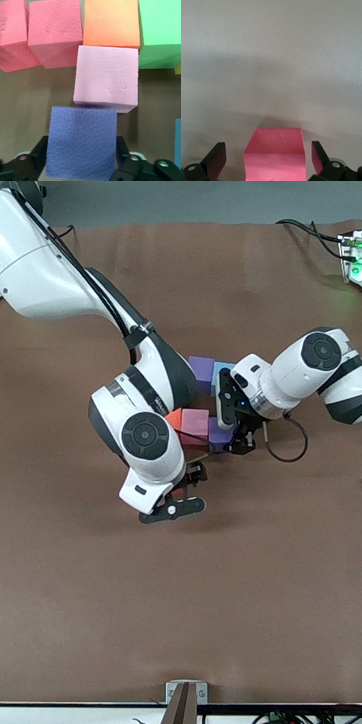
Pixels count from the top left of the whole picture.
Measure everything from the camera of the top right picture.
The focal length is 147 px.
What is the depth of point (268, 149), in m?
0.142
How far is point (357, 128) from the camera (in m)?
0.189
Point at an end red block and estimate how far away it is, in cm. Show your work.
Position in the image: (274, 151)
Edges: (244, 154), (305, 154)
Span in pixels = 305 - 244 = 61 px
Physical span ~ 5.6 cm
Distance from the camera = focal length * physical span / span in pixels = 147 * 5.6 / 61 = 13.5 cm
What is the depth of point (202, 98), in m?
0.200
